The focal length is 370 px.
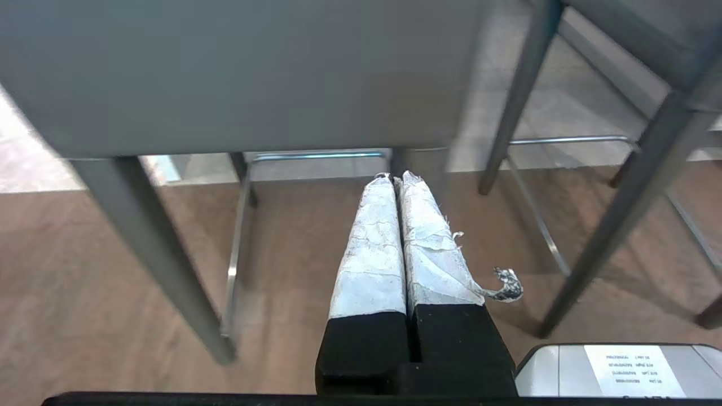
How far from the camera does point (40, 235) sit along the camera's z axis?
0.96 meters

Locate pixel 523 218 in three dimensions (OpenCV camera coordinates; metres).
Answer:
(0.438, 0.033, 0.992)

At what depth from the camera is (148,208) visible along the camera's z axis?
1.363ft

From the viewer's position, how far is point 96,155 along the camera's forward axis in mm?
330

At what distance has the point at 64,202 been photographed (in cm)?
103.8

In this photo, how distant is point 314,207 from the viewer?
1025mm

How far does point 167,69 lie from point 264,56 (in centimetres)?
7.5

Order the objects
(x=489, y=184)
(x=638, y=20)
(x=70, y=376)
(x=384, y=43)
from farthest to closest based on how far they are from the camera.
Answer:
(x=489, y=184), (x=70, y=376), (x=638, y=20), (x=384, y=43)

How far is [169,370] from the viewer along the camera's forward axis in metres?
0.74

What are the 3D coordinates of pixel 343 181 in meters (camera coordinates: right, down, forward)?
(-0.056, -0.076, 1.090)

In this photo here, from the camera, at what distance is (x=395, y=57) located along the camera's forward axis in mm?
265

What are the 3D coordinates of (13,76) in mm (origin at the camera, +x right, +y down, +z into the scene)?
(-261, -97, 269)

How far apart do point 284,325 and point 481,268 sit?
48.8 cm

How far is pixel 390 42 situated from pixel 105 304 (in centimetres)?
91.2

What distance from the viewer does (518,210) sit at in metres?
1.01

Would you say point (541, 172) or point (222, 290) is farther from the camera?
point (541, 172)

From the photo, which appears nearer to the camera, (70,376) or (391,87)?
(391,87)

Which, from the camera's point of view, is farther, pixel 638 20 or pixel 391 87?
pixel 638 20

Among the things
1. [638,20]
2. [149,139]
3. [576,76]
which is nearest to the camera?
[149,139]

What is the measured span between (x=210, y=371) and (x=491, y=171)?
2.705ft

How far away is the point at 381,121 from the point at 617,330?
80.1 cm

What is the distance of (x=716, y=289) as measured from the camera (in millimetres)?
844

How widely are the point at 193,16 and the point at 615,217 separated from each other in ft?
1.88
